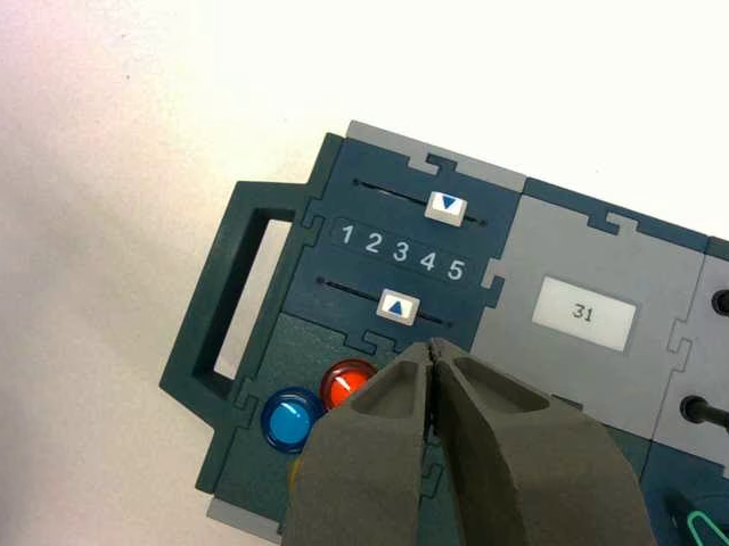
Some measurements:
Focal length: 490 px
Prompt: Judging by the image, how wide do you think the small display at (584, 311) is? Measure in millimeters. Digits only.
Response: 25

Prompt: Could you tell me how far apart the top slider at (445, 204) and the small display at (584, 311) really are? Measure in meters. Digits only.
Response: 0.089

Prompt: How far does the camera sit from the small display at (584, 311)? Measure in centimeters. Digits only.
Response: 24.5

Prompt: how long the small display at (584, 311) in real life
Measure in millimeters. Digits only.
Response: 48

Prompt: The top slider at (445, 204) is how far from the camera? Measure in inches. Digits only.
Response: 9.4

